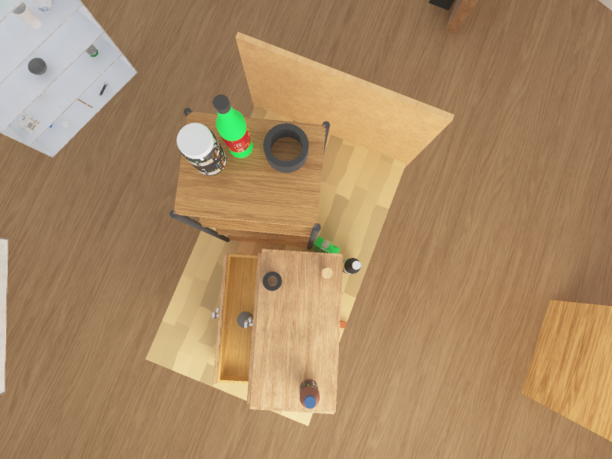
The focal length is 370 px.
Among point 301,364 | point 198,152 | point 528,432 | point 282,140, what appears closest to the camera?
point 198,152

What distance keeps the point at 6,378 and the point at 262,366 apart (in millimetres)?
1962

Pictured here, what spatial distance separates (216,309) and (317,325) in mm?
528

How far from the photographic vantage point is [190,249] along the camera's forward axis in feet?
7.36

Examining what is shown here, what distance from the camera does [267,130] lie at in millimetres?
909

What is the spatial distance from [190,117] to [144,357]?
1.74 m

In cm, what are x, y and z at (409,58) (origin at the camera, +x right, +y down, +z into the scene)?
(67.3, -111.0, 241.8)

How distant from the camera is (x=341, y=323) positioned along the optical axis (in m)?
1.50

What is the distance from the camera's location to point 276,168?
2.893 ft

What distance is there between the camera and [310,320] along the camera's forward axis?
1.10 m

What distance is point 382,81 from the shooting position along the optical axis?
7.858 feet

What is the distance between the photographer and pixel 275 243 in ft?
5.06

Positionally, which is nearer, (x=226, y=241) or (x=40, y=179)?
(x=226, y=241)

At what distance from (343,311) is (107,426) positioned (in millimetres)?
1610

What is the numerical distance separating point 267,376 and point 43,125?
198.6cm

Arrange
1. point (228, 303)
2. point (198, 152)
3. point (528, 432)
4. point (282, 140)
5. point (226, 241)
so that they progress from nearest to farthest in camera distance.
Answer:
point (198, 152) → point (282, 140) → point (228, 303) → point (226, 241) → point (528, 432)

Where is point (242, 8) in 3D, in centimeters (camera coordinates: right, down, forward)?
(-41.3, -144.9, 243.7)

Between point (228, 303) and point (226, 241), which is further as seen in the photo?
point (226, 241)

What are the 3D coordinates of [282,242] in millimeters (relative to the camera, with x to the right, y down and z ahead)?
(-97, 52, 1544)

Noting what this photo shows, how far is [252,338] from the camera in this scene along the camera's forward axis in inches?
43.32

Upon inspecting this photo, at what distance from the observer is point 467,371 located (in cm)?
219.0

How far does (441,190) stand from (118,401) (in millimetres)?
2276
